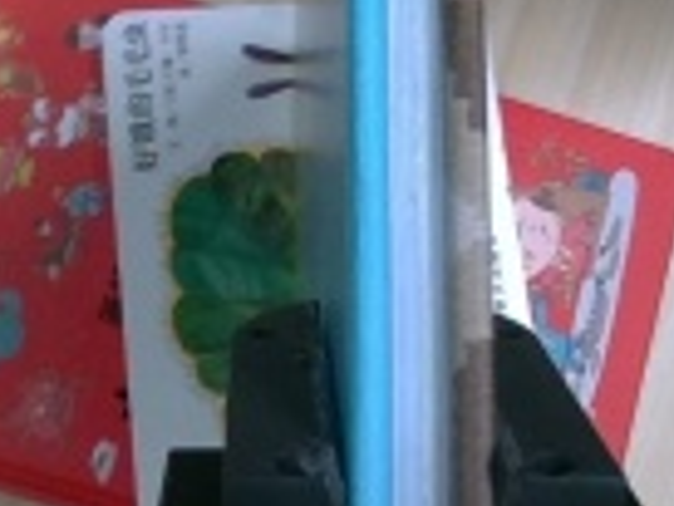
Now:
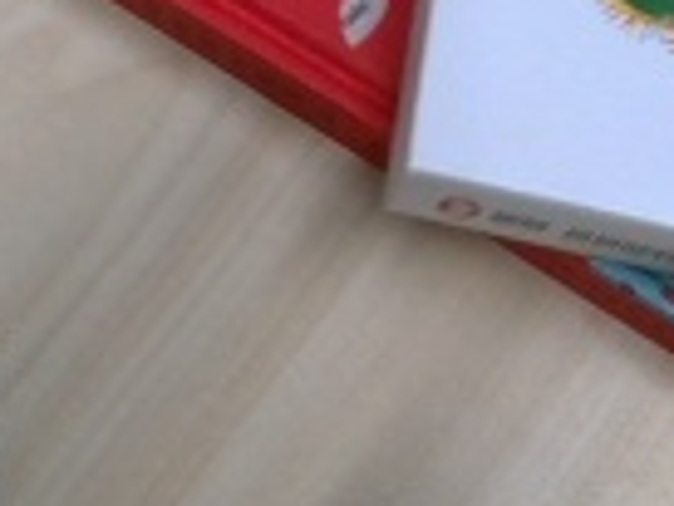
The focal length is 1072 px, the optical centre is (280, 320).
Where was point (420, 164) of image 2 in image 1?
out of view
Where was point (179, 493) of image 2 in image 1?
out of view
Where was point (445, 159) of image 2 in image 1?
out of view
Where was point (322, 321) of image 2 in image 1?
out of view
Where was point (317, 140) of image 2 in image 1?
out of view
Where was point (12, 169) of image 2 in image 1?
out of view
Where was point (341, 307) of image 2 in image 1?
out of view
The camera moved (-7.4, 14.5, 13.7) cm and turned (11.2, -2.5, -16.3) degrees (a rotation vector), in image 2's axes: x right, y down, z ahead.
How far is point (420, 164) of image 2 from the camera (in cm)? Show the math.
Match in image 1: out of view, so can't triangulate
Estimated depth ≈ 15.9 cm
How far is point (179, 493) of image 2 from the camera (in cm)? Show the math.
Match in image 1: out of view, so can't triangulate
Estimated depth ≈ 16.4 cm
